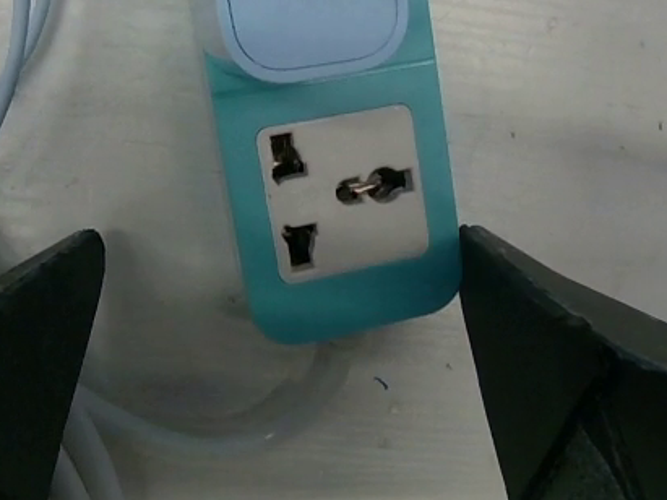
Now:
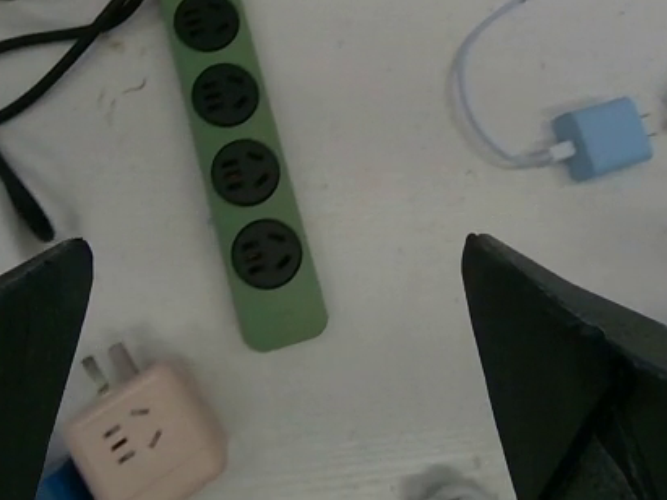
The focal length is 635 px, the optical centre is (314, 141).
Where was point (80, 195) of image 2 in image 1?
out of view
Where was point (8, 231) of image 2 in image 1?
out of view
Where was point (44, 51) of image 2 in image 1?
out of view
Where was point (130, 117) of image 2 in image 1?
out of view
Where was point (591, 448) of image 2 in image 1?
on the gripper
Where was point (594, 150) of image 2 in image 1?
out of view
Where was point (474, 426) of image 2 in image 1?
out of view
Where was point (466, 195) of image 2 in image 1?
out of view
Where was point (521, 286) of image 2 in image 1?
on the gripper
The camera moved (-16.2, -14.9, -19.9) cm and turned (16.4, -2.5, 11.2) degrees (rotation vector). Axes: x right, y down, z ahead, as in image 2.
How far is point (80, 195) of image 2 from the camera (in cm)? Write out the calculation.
In image 1: out of view, so can't triangulate
Depth ≈ 35.4 cm
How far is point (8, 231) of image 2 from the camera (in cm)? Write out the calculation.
In image 1: out of view, so can't triangulate
Depth ≈ 32.0 cm
